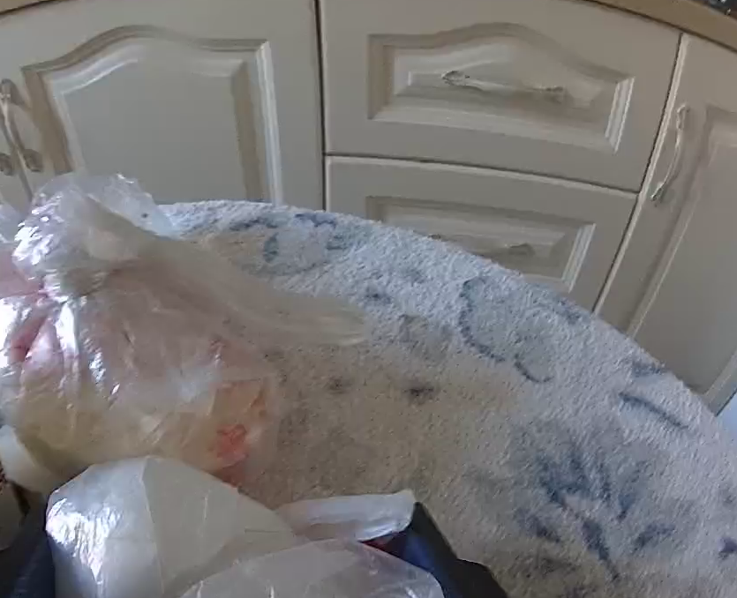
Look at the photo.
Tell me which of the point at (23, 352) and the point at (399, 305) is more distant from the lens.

point at (399, 305)

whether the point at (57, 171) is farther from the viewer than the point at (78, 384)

yes

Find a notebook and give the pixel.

no notebook visible

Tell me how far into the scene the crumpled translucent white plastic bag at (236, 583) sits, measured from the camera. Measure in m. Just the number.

0.074

